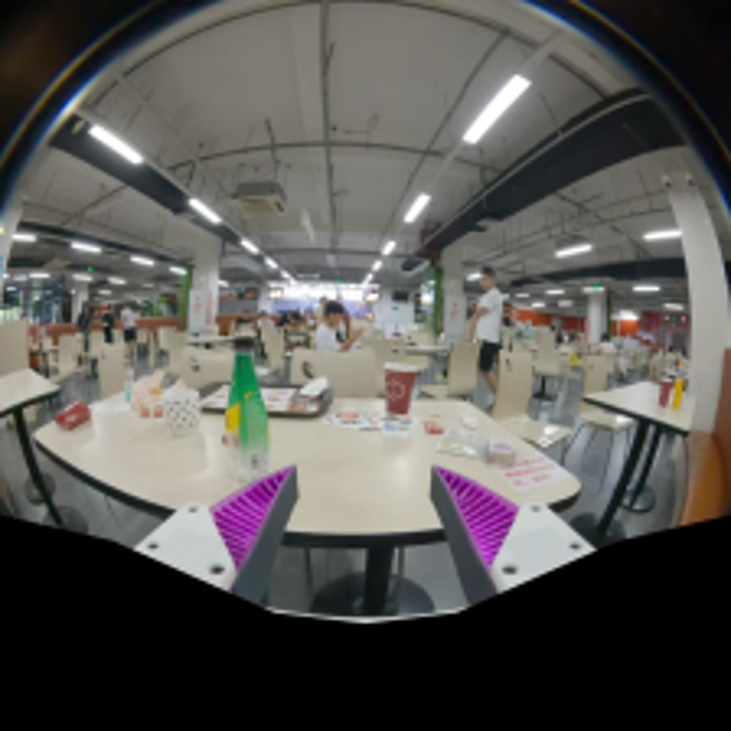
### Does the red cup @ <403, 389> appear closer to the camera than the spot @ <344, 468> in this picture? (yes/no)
no

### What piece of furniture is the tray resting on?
The tray is resting on a pale table with a dark edge.

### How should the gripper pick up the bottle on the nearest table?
Grip it gently around the middle from the sides and keep it upright so it doesn't tip or get crushed.

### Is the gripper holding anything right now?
No, its jaws are open and there is nothing between them.

